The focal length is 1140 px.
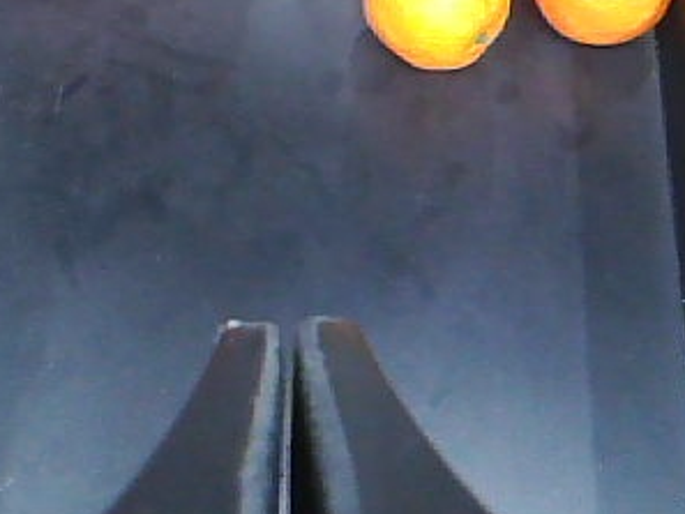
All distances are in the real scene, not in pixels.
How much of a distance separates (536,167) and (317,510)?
49.4 centimetres

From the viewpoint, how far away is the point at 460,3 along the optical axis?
1.792 feet

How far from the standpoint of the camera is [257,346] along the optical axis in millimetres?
113

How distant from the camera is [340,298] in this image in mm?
542

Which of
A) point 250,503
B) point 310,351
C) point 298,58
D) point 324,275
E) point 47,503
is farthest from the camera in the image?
point 298,58

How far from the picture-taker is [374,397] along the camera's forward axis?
10.0 cm

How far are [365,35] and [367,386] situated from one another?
20.48 inches

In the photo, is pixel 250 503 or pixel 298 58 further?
pixel 298 58

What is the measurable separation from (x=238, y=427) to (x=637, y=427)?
1.485ft

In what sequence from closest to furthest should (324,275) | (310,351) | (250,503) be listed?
(250,503), (310,351), (324,275)

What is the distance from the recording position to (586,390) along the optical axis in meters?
0.528

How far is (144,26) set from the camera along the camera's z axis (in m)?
0.604

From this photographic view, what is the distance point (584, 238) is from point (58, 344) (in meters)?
0.252

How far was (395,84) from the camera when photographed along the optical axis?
59.3 cm

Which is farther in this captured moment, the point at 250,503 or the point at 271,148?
the point at 271,148

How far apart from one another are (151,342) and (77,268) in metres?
0.052

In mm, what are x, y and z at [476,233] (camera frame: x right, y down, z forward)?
(65, -12, 558)

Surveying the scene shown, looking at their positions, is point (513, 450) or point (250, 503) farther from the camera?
point (513, 450)

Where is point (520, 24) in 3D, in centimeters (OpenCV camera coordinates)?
(9.6, -12.5, 60.9)

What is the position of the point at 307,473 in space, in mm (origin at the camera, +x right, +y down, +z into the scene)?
(-3, 18, 100)

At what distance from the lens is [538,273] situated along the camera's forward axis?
1.807 ft

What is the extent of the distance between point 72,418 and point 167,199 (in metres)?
0.114

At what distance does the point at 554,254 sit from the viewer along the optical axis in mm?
555
